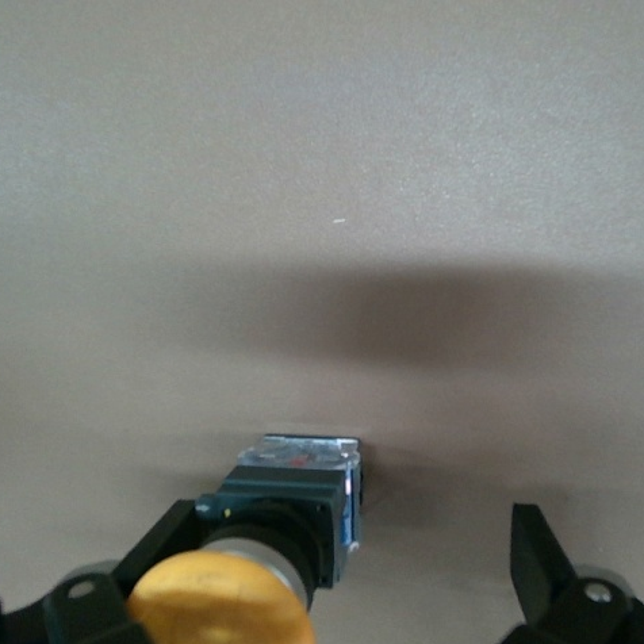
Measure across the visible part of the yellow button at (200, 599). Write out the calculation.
Actual size ≈ 3.3 cm
Edges: (129, 599), (299, 599)
Apparent size = 299 - 129 = 170 px
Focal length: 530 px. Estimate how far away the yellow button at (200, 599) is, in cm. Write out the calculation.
Depth = focal length × actual size / apparent size = 530 × 3.3 / 170 = 10.3 cm
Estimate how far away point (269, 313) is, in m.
0.165
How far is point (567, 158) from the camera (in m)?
0.149
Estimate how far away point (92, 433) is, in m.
0.178
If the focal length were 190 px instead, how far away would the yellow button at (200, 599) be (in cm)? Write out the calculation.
Depth = focal length × actual size / apparent size = 190 × 3.3 / 170 = 3.7 cm
